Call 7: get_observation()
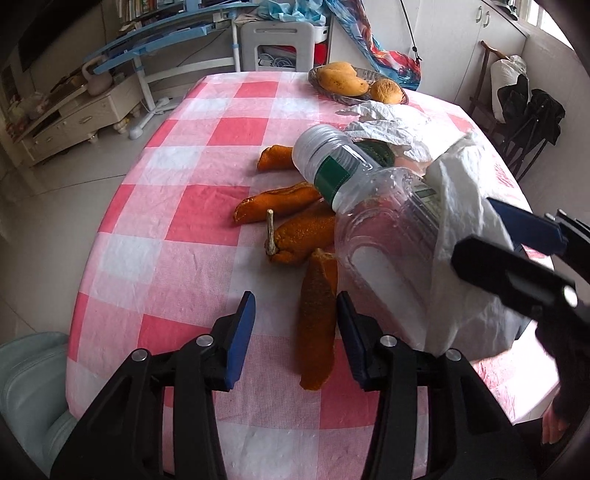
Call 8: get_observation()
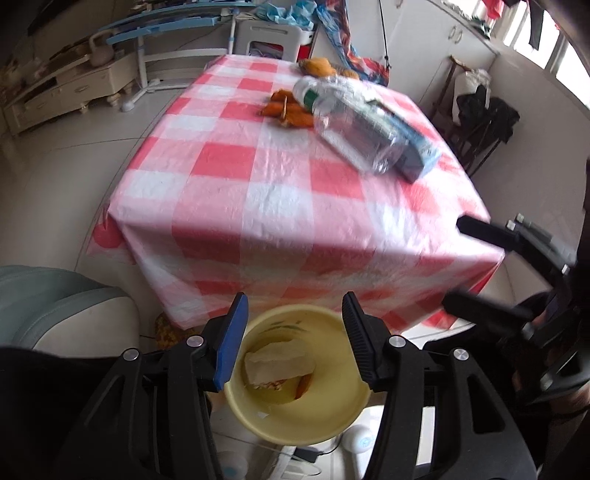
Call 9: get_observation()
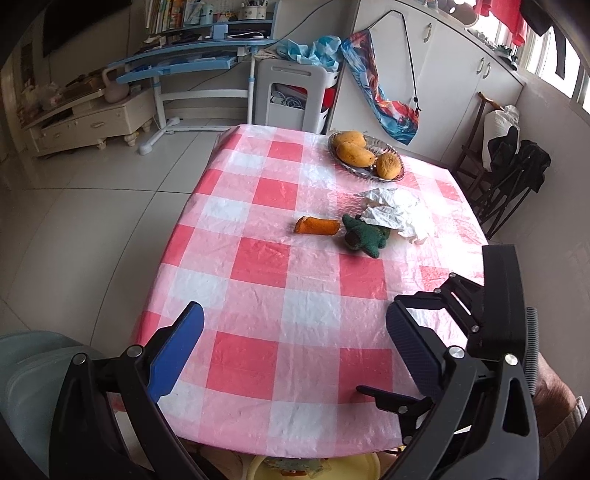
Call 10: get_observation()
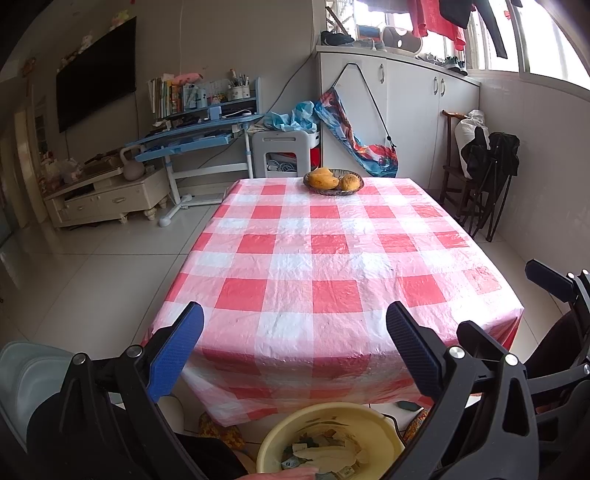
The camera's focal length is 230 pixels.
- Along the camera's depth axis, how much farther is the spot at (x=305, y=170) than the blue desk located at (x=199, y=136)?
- by 25.1 centimetres
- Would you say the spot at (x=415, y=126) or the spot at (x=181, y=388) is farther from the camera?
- The spot at (x=415, y=126) is the more distant one.
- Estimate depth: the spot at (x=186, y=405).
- About 44.9 centimetres from the camera.
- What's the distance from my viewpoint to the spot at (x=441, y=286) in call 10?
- Around 24.8 centimetres.
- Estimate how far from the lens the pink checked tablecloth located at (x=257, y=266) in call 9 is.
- About 23.0 centimetres from the camera.
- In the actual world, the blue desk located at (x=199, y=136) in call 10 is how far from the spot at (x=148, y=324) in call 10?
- Approximately 90.7 centimetres.
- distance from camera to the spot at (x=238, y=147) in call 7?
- The camera is 19.7 centimetres from the spot at (x=238, y=147) in call 7.
